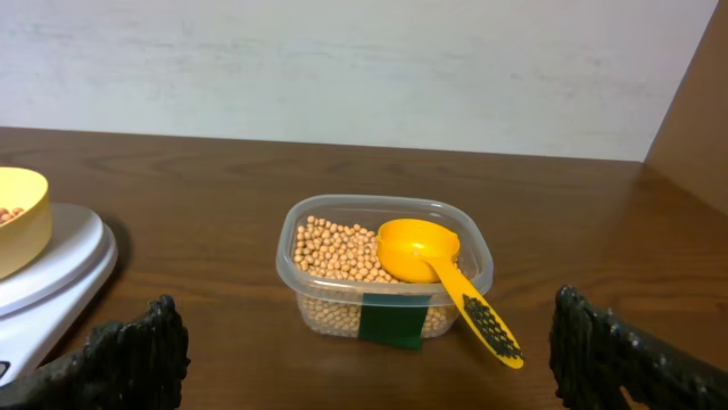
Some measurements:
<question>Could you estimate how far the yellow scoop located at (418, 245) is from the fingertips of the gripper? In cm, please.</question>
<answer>That's about 19.2 centimetres.</answer>
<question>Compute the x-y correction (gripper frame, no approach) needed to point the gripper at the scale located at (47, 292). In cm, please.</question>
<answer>It's 22.9 centimetres to the left and 9.8 centimetres down.</answer>
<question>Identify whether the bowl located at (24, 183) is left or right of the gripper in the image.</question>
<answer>Left, as far as I can tell.</answer>
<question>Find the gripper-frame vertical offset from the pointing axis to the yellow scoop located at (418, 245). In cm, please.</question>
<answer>The gripper should go 7.5 centimetres down.</answer>
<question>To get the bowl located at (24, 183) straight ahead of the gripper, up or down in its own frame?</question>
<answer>In the gripper's frame, the vertical direction toward the bowl located at (24, 183) is down.</answer>
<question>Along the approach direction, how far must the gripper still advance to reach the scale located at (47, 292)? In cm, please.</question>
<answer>14.2 centimetres more.</answer>
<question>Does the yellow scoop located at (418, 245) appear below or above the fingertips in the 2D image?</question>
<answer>The yellow scoop located at (418, 245) appears above the fingertips in the 2D image.</answer>
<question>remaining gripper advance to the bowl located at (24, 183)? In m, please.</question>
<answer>Around 0.210 metres forward.</answer>
